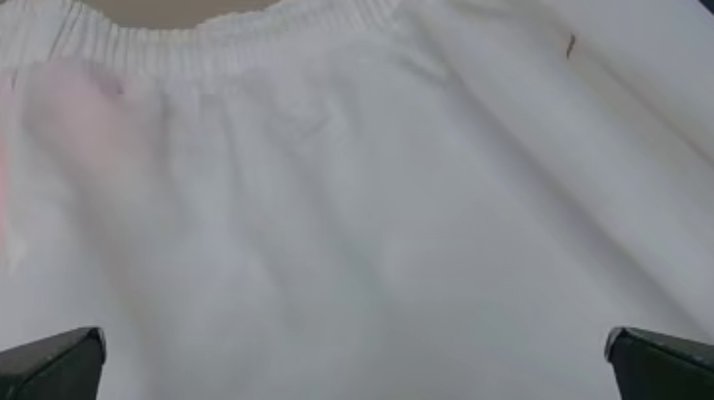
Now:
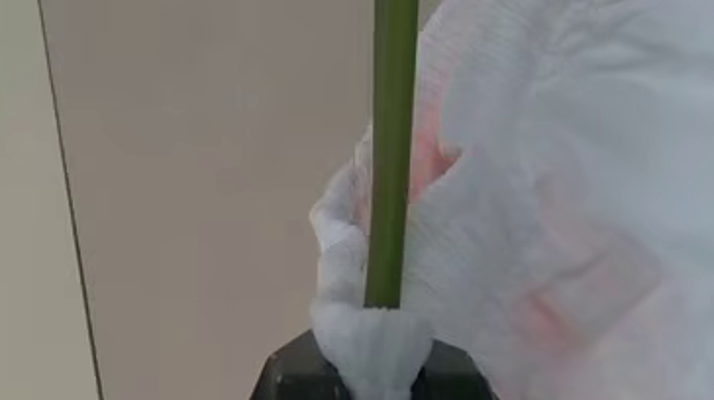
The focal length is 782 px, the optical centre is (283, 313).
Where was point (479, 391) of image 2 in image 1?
on the gripper
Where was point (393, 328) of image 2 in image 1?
moved
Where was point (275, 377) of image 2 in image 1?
on the gripper
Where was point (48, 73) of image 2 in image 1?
out of view
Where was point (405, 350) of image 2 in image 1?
moved
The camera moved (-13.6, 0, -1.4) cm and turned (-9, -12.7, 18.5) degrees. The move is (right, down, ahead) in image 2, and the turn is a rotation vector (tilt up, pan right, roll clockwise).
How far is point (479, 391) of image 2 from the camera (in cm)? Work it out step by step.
Match in image 1: it moves with the camera, so can't triangulate
Depth ≈ 7.2 cm
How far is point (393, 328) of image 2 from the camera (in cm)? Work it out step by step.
Match in image 1: it moved, so can't triangulate
Depth ≈ 7.6 cm
